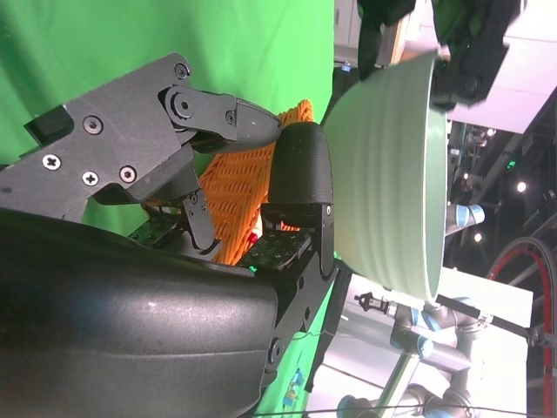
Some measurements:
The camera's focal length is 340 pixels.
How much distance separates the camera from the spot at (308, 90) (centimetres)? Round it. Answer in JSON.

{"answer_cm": 66}

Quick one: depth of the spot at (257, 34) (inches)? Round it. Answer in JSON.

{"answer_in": 16}

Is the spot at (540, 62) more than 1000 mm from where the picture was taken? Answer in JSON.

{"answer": true}

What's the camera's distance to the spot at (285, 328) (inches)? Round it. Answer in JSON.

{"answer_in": 5}

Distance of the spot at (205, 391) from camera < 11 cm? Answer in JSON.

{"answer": true}

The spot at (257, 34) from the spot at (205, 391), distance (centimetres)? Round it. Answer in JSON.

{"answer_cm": 42}

